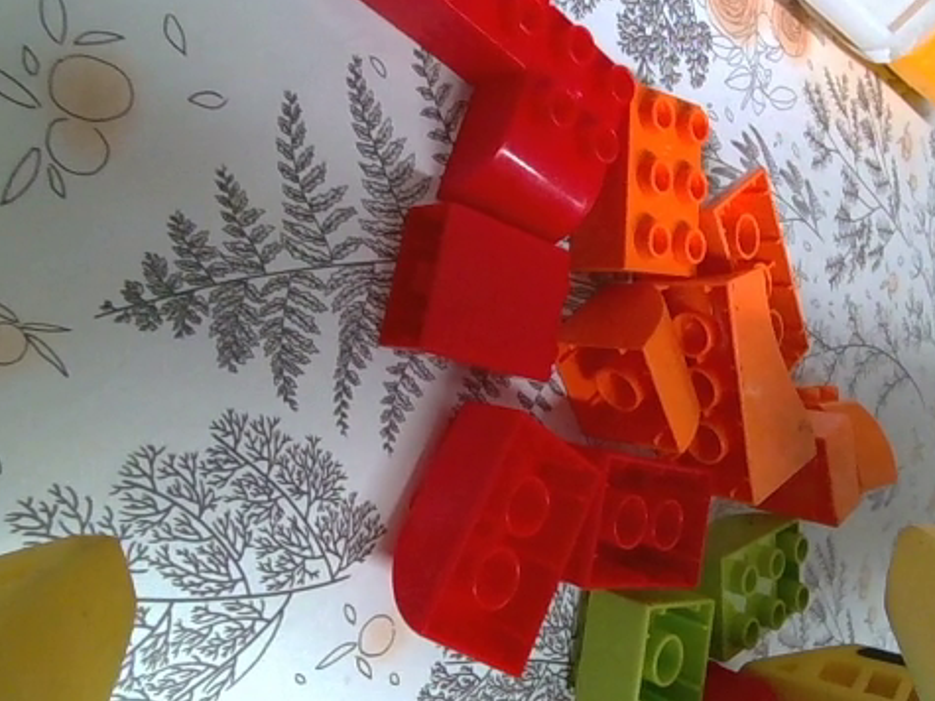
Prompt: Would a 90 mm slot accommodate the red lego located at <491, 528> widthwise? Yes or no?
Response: yes

